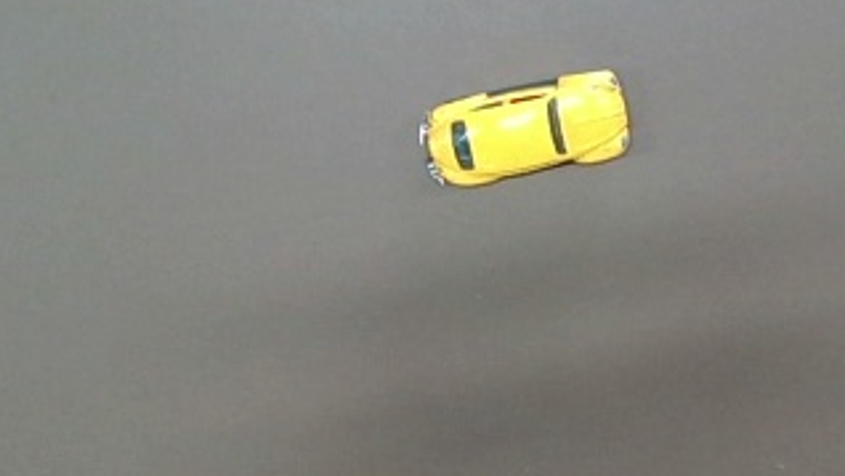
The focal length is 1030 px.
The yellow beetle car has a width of 4.5 cm.
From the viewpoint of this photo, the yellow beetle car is 53.5 cm away.
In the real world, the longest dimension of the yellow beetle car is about 10.8 cm.
